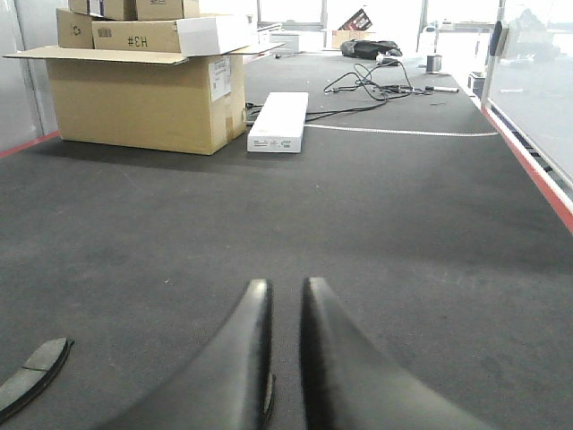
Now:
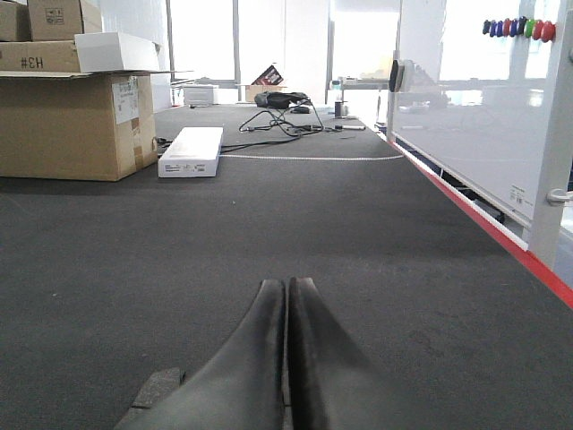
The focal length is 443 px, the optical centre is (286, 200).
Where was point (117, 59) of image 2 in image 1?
[215, 45]
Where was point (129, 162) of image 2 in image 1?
[221, 136]
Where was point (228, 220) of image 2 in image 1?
[312, 209]
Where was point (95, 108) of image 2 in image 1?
[193, 87]
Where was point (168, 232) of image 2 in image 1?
[258, 219]
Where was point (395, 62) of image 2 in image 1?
[498, 23]
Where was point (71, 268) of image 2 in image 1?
[177, 253]
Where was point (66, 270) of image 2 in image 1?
[174, 256]
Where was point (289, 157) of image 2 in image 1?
[374, 129]
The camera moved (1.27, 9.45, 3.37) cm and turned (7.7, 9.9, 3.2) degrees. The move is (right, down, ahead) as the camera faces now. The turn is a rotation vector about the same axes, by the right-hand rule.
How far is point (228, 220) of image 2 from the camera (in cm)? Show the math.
In image 1: (312, 209)
Lens distortion: small
With the camera's turn undone = (312, 209) rotated by (-7.7, -9.9, -3.2) degrees = (237, 270)
Disparity in y = 270 − 220 = 50 px
Pixels from centre = 270 − 200 = 70 px
Depth = (focal length × move down − pixels from centre × move ahead) ÷ disparity = (443 × 9.45 − 70 × 3.37) ÷ 50 = (4186.35 − 235.9) ÷ 50 = 3950.45 ÷ 50 = 79.0 cm
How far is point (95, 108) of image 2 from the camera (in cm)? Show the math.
In image 1: (193, 87)
Lens distortion: small
With the camera's turn undone = (193, 87) rotated by (-7.7, -9.9, -3.2) degrees = (108, 152)
Disparity in y = 152 − 108 = 44 px
Pixels from centre = 152 − 200 = -48 px
Depth = (focal length × move down − pixels from centre × move ahead) ÷ disparity = (443 × 9.45 − (-48) × 3.37) ÷ 44 = (4186.35 − (-161.76)) ÷ 44 = 4348.11 ÷ 44 = 98.8 cm
